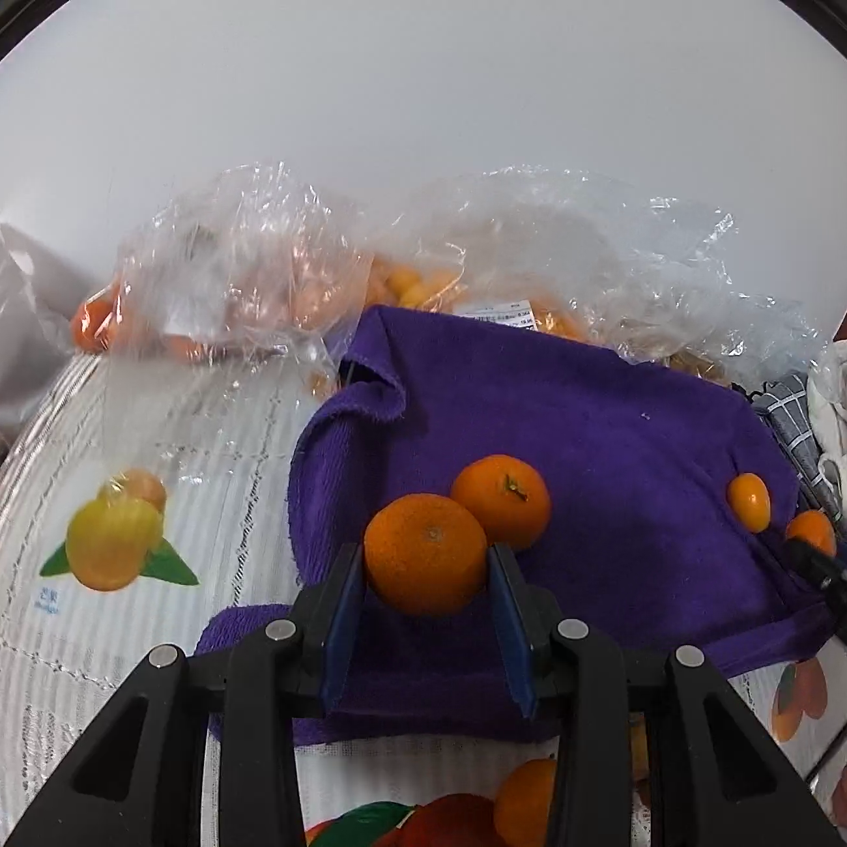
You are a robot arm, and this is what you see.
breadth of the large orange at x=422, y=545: 0.035 metres.
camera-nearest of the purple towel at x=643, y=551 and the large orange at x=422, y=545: The large orange.
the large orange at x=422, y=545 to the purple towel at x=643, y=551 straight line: 0.138 metres.
